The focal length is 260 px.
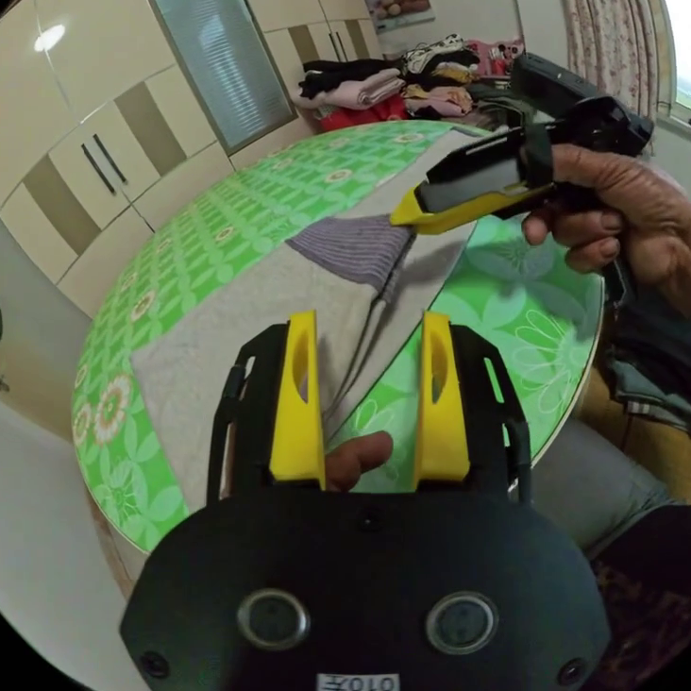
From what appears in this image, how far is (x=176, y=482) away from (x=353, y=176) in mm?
563

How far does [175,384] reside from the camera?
26.6 cm

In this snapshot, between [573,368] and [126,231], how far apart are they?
133.3 cm

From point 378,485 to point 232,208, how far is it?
0.664 meters

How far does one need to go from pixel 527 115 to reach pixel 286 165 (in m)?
1.441

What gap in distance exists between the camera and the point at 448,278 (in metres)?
0.252

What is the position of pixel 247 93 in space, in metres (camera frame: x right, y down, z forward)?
(-0.493, -1.175, 0.849)

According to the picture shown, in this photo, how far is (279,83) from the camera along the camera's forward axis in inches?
36.09

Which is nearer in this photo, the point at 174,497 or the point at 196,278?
the point at 174,497

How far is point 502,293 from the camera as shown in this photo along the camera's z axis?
0.732 ft

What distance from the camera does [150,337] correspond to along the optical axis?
0.379 meters

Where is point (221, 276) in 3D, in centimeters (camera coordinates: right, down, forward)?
(-20.4, -10.9, 39.6)

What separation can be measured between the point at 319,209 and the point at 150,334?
14.34 inches

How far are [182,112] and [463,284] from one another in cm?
129.9

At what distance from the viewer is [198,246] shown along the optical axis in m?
0.506

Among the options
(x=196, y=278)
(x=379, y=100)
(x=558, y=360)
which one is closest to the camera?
(x=558, y=360)

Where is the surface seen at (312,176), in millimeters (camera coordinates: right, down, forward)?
(-80, -385, 528)

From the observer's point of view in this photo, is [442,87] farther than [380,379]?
Yes

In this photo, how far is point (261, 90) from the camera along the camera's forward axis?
0.878m

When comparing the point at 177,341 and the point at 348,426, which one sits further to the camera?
the point at 177,341

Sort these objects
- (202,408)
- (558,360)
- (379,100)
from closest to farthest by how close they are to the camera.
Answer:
1. (558,360)
2. (202,408)
3. (379,100)

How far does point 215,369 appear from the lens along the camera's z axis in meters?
0.260

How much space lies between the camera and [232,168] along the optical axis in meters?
1.011
